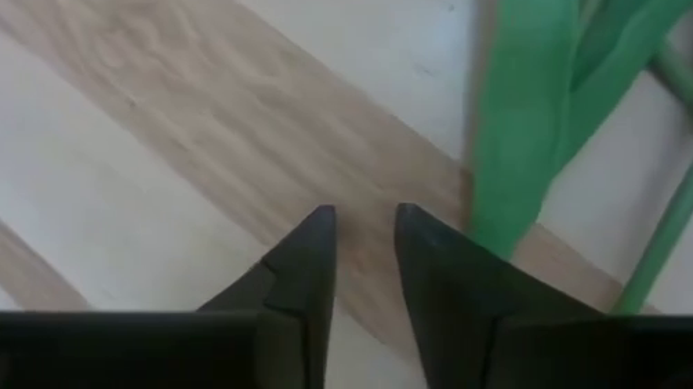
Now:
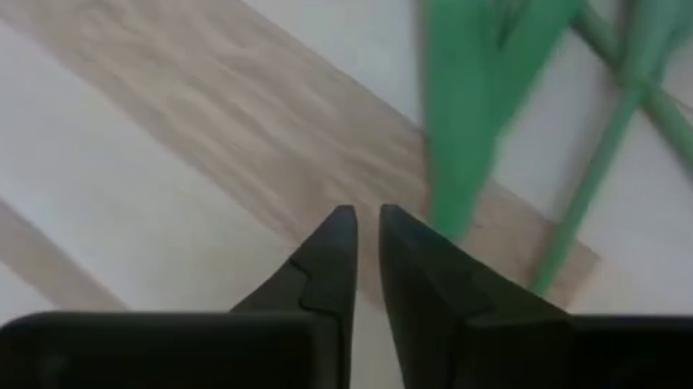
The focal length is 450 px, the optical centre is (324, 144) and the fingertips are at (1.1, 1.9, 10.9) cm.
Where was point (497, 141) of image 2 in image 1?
[553, 183]
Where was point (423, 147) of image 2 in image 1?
[464, 187]
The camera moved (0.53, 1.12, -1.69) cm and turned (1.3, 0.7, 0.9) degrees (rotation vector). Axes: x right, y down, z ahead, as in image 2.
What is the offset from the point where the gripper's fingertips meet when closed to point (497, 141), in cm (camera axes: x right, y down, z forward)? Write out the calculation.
Same point in image 1: (553, 183)
Lens distortion: small
Corrected for the turn = (553, 183) rotated by (-1.3, -0.7, -0.9) degrees = (547, 189)
Shift in x = 547 - 497 = 50 px
Pixels from centre = 547 - 324 = 223 px
Depth = (focal length * move right - pixels from centre * move ahead) / shift = (450 * 0.53 - 223 * (-1.69)) / 50 = (238.5 - (-376.87)) / 50 = 615.37 / 50 = 12.3 cm
Right of the camera = (x - centre x) * depth / focal length = (497 - 324) * 12.3 / 450 = 4.7 cm
Down from the camera = (y - centre y) * depth / focal length = (141 - 144) * 12.3 / 450 = -0.1 cm
Offset = (right, down, depth) - fingertips = (4.7, -0.1, 12.3) - (1.1, 1.9, 10.9) = (3.6, -2.0, 1.4) cm
Between the fingers? no
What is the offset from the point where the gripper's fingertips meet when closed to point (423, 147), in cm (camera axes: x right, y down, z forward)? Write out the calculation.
Same point in image 1: (464, 187)
Lens distortion: small
Corrected for the turn = (464, 187) rotated by (-1.3, -0.7, -0.9) degrees = (459, 195)
Shift in y = 195 - 147 = 48 px
Pixels from centre = 195 - 144 = 51 px
Depth = (focal length * move down - pixels from centre * move ahead) / shift = (450 * 1.12 - 51 * (-1.69)) / 48 = (504 - (-86.19)) / 48 = 590.19 / 48 = 12.3 cm
Right of the camera = (x - centre x) * depth / focal length = (423 - 324) * 12.3 / 450 = 2.7 cm
Down from the camera = (y - centre y) * depth / focal length = (147 - 144) * 12.3 / 450 = 0.1 cm
Offset = (right, down, depth) - fingertips = (2.7, 0.1, 12.3) - (1.1, 1.9, 10.9) = (1.6, -1.8, 1.4) cm
Between the fingers? no
